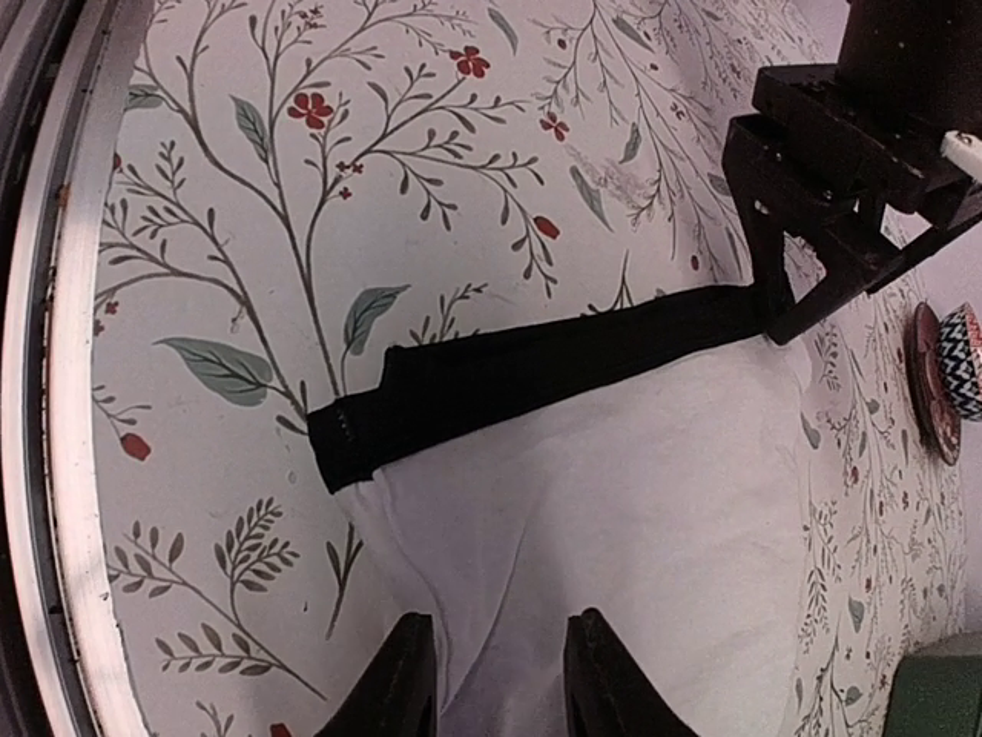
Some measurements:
What's the depth of the white cloth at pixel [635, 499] in this frame?
approximately 6.5 inches
What tool-frame translation puts the tip on the black waistband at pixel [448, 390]?
0.5 inches to the left, 0.6 inches up, 2.8 inches forward
You're trying to reach the white cloth. Move left or right?
right
